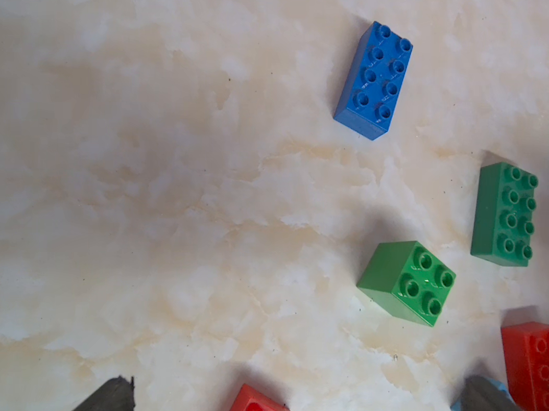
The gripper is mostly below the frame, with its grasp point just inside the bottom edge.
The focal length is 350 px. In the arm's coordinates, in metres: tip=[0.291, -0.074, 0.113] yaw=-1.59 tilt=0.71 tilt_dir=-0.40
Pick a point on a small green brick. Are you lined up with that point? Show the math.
Small green brick: pixel (408, 281)
Spot straight below the gripper: (234, 338)
Offset right in the image ~ 0.083 m
Offset up in the image ~ 0.029 m
Image right, in the arm's axes = (cos(yaw), sin(yaw)) = (cos(-1.59), sin(-1.59)) = (-0.019, -1.000)
Image up, in the arm's axes = (-sin(yaw), cos(yaw)) = (1.000, -0.019)
Move = offset right * image right + offset up * image up = 0.083 * (-0.019, -1.000) + 0.029 * (1.000, -0.019) = (0.027, -0.084) m
New position = tip + move = (0.291, -0.074) + (0.027, -0.084) = (0.318, -0.158) m
Distance to move = sqrt(0.027**2 + (-0.084)**2) = 0.088 m
Lined up (within 0.02 m)? 0.088 >= 0.02, so no
